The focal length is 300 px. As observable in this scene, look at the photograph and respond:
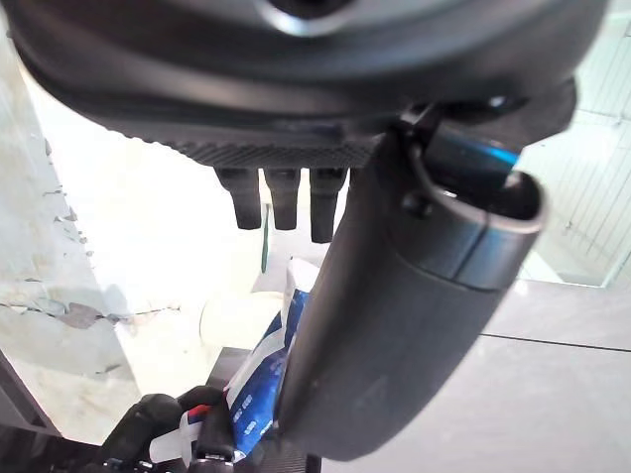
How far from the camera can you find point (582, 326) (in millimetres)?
690

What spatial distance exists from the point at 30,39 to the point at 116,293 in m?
0.281

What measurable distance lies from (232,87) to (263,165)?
34mm

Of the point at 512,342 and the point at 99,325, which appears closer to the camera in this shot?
the point at 99,325

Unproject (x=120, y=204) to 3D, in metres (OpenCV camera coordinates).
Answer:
(-0.176, -0.028, 0.271)

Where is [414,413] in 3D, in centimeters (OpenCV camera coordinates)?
(2.7, 4.9, 8.0)

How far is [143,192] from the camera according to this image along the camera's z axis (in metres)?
0.308

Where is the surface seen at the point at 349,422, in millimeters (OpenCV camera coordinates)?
(10, 52, 82)

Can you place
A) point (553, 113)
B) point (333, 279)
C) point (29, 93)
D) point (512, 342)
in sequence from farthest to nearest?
point (512, 342)
point (29, 93)
point (333, 279)
point (553, 113)

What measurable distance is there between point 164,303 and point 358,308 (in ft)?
1.195

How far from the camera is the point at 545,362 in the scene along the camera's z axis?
707 millimetres

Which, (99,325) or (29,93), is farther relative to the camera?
(99,325)

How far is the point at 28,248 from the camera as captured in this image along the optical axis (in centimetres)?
21.9

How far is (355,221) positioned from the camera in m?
0.065

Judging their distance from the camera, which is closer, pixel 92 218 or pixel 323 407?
pixel 323 407

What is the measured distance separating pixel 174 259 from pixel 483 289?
0.394m

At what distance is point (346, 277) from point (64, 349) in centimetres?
33.6

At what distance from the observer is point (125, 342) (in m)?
0.295

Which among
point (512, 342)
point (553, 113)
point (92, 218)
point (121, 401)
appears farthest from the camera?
point (512, 342)

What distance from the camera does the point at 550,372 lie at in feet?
2.318

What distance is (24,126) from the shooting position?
183 millimetres

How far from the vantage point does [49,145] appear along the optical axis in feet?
0.647

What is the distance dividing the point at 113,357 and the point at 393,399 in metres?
0.316
